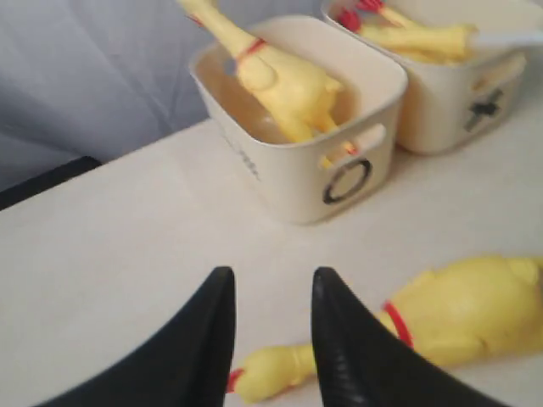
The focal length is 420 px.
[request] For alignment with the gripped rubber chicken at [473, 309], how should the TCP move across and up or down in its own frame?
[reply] 149 mm to the right; 126 mm down.
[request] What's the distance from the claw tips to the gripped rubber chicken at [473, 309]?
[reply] 253 mm.
